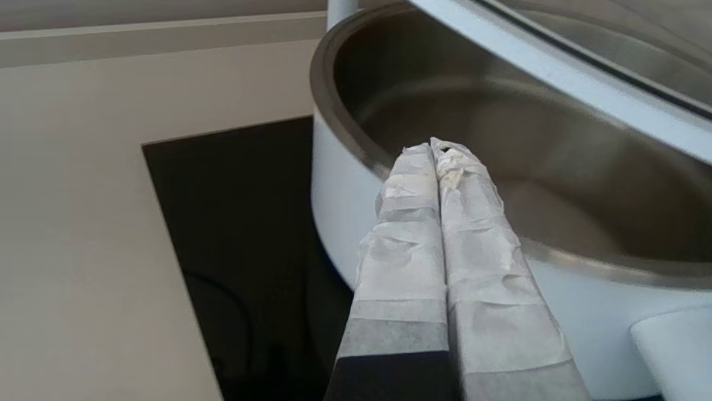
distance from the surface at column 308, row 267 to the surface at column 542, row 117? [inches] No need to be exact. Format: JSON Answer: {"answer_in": 10}
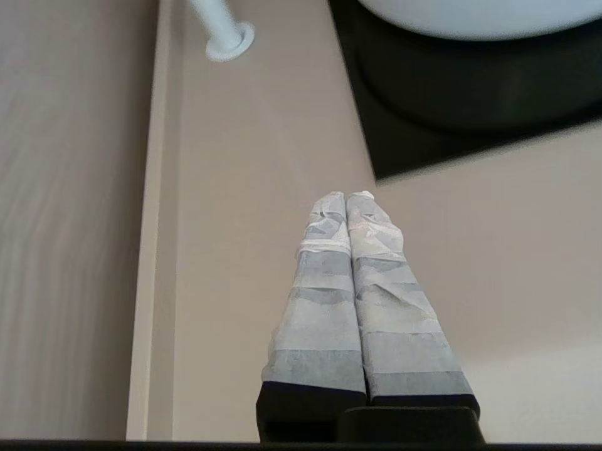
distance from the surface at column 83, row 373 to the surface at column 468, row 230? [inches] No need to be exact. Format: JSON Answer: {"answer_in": 11}
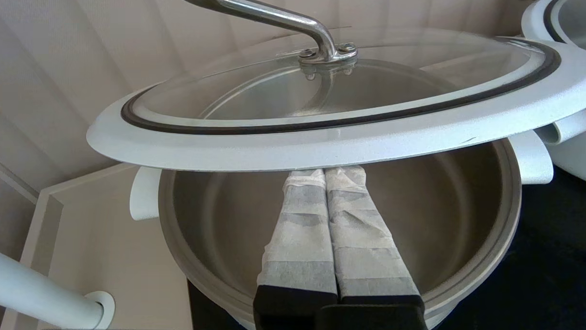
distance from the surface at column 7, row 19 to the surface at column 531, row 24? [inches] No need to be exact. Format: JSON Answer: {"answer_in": 23}
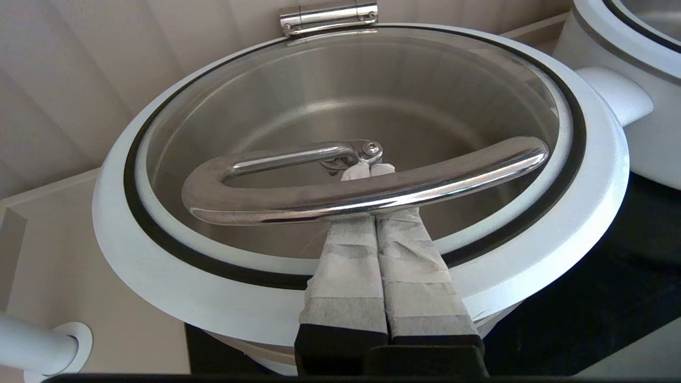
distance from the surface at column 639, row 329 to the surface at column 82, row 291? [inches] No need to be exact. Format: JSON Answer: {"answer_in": 20}
